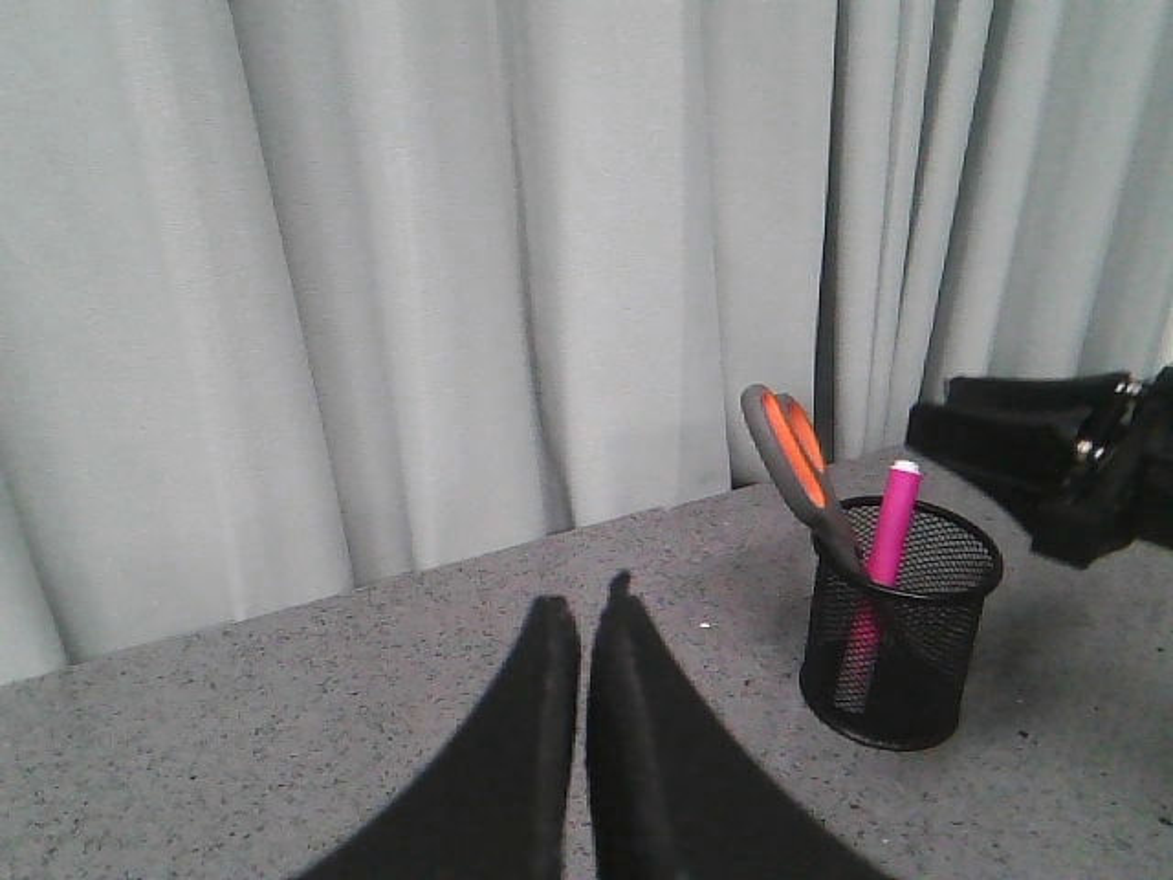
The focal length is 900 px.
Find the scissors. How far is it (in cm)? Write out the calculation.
Pixel: (776, 417)
Edge pixels: (765, 387), (831, 553)
Apparent size = sqrt((831 - 765)^2 + (553 - 387)^2) = 179 px
True size: about 8.6 cm
Depth = focal length * true size / apparent size = 900 * 8.6 / 179 = 43.2 cm
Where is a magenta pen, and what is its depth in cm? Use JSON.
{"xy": [898, 505], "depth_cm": 41.3}
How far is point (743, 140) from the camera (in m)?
0.600
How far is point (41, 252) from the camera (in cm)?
44.6
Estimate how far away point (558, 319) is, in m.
0.573
